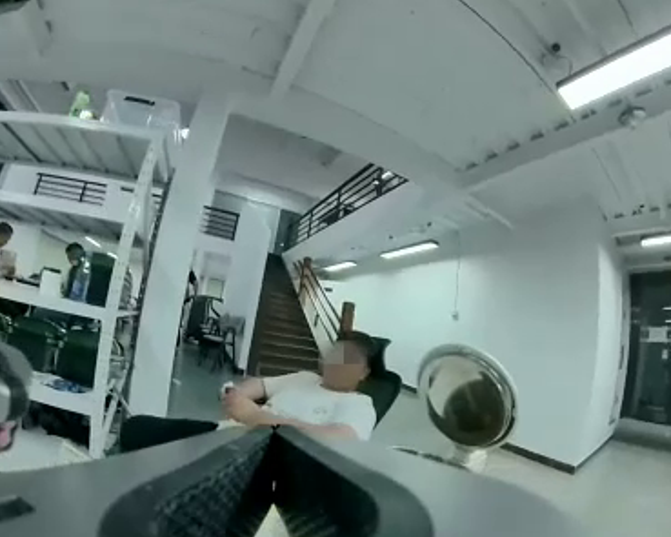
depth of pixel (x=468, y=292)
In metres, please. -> 3.873 metres
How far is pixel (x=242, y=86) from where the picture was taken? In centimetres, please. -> 178.8 centimetres
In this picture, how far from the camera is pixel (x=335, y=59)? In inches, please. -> 67.1 inches
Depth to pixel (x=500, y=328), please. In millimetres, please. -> 3283 millimetres
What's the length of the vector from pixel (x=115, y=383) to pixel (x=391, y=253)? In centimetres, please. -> 434.6 centimetres
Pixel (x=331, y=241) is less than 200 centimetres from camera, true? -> no
